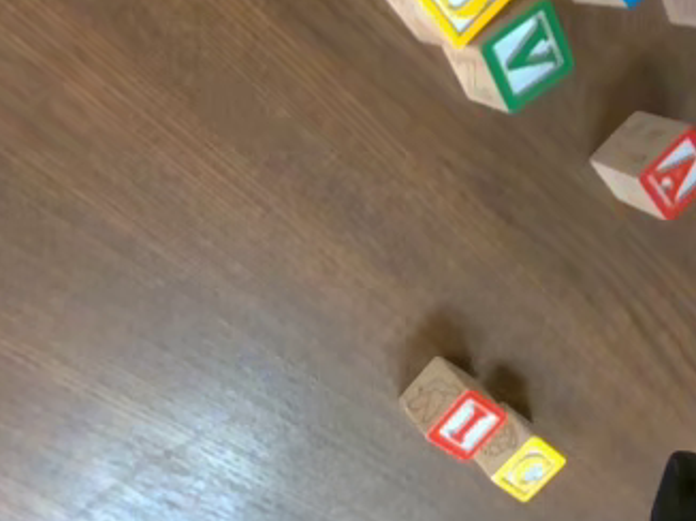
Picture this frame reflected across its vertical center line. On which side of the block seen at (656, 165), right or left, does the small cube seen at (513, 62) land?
right

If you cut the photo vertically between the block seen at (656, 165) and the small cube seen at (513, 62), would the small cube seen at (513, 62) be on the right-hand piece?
no

